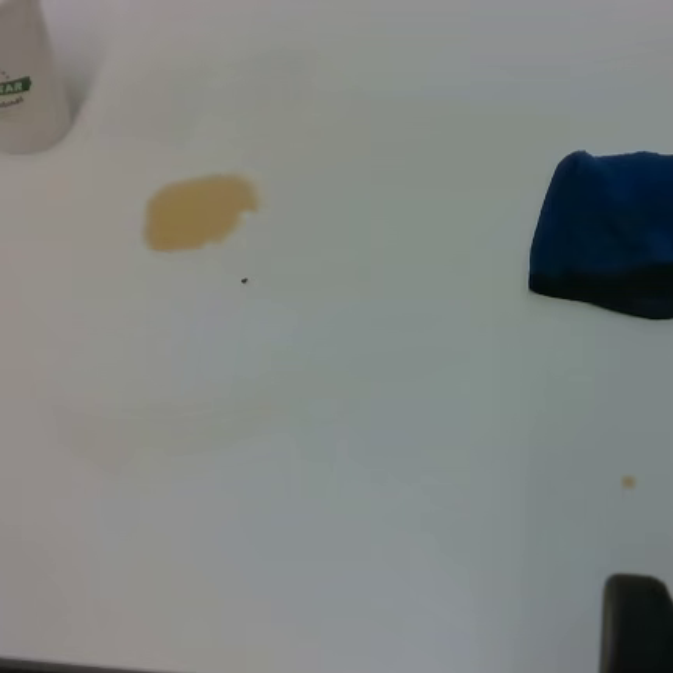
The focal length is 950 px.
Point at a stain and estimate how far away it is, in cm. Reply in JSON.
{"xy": [201, 211], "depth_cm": 62.3}
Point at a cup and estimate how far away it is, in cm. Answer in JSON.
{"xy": [11, 86], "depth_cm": 60.2}
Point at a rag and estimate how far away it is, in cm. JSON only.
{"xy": [625, 232], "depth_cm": 59.9}
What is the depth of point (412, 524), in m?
0.502
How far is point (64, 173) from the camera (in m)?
0.641
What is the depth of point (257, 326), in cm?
57.2
